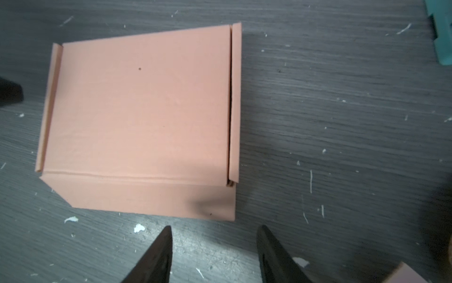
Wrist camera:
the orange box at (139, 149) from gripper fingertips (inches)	3
